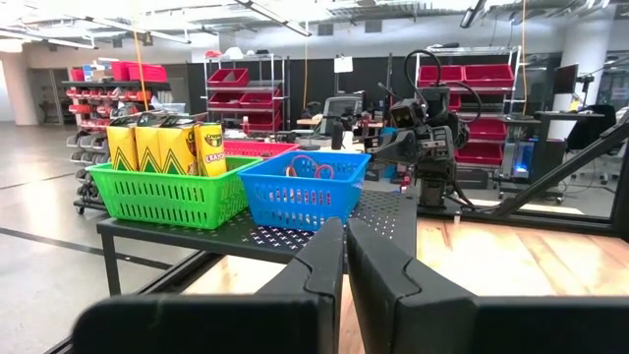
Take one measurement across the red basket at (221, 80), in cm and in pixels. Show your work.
Real span ≈ 64.4 cm
Edge pixels: (209, 78), (249, 78)
Span in the image = 249 − 209 = 40 px
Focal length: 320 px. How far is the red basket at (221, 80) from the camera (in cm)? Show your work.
Depth = focal length × real span ÷ span in the image = 320 × 64.4 ÷ 40 = 515.2 cm
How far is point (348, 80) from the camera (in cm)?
450.1
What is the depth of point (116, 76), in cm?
262.5
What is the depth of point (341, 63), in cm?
445.8
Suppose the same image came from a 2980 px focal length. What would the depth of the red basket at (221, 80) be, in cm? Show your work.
Depth = focal length × real span ÷ span in the image = 2980 × 64.4 ÷ 40 = 4797.8 cm
